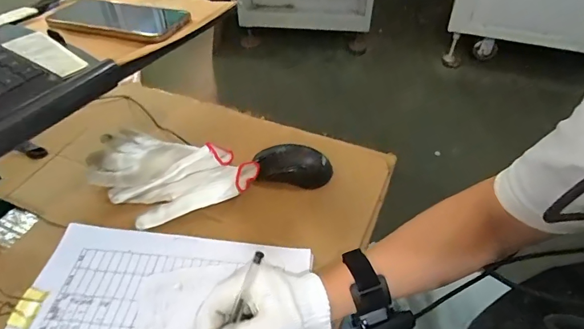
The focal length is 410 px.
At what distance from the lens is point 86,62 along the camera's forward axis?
43.0cm

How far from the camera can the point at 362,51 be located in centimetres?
202.7

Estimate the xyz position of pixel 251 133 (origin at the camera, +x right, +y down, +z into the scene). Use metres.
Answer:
(-0.066, -0.050, 0.670)

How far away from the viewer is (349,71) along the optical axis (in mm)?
2059

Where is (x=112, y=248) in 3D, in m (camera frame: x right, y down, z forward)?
(-0.211, 0.098, 0.488)

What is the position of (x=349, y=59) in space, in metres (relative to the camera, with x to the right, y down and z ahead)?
(0.283, -0.516, 2.046)

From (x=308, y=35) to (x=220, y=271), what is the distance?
5.530ft

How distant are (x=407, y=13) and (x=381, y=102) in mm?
506

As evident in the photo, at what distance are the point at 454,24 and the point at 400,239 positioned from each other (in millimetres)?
1638

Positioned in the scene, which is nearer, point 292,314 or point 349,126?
point 292,314

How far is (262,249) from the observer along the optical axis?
483 millimetres

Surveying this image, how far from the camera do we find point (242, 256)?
18.92 inches

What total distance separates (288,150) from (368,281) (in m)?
0.24

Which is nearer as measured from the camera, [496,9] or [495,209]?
[495,209]

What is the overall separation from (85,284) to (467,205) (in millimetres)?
417

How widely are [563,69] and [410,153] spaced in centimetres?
70.7

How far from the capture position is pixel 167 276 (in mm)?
463

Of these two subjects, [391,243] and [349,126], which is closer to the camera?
[391,243]

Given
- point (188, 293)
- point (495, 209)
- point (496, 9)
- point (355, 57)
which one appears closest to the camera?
point (495, 209)

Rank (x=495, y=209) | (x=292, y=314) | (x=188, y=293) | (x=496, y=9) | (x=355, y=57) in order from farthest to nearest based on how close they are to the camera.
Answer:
1. (x=355, y=57)
2. (x=496, y=9)
3. (x=188, y=293)
4. (x=495, y=209)
5. (x=292, y=314)

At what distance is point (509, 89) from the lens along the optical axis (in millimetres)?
1828

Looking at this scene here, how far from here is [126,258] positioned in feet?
1.57

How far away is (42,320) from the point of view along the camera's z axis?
1.408 feet
